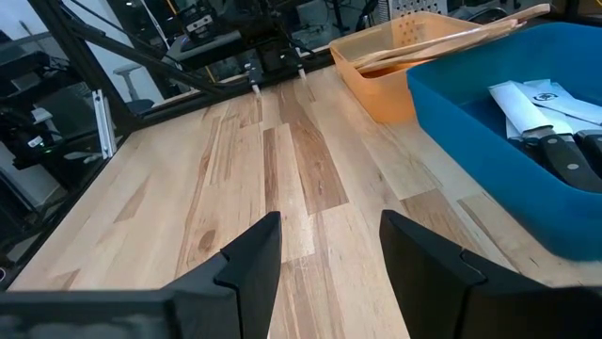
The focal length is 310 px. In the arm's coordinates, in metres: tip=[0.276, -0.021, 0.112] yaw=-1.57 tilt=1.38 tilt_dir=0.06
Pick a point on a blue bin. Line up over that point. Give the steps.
Blue bin: pixel (552, 51)
Going straight down, the gripper lands: below the image
Offset right in the image ≈ 0.263 m
Offset up in the image ≈ 0.292 m
Image right, in the arm's axes = (cos(yaw), sin(yaw)) = (cos(-1.57), sin(-1.57)) = (0.001, -1.000)
Image up, in the arm's axes = (-sin(yaw), cos(yaw)) = (1.000, 0.001)
Move = offset right · image right + offset up · image up = 0.263 · (0.001, -1.000) + 0.292 · (1.000, 0.001) = (0.292, -0.263) m
Goal = tip + move = (0.276, -0.021) + (0.292, -0.263) = (0.568, -0.284) m
Distance to move = √(0.292² + (-0.263)²) = 0.393 m
Already lined up (within 0.02 m)? 0.393 ≥ 0.02, so no
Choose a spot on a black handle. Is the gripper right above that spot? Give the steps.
Black handle: pixel (562, 156)
Going straight down, the gripper lands: below the image
Offset right in the image ≈ 0.166 m
Offset up in the image ≈ 0.122 m
Image right, in the arm's axes = (cos(yaw), sin(yaw)) = (cos(-1.57), sin(-1.57)) = (0.001, -1.000)
Image up, in the arm's axes = (-sin(yaw), cos(yaw)) = (1.000, 0.001)
Move = offset right · image right + offset up · image up = 0.166 · (0.001, -1.000) + 0.122 · (1.000, 0.001) = (0.122, -0.166) m
Goal = tip + move = (0.276, -0.021) + (0.122, -0.166) = (0.398, -0.187) m
Distance to move = √(0.122² + (-0.166)²) = 0.206 m
Lined up (within 0.02 m)? 0.206 ≥ 0.02, so no
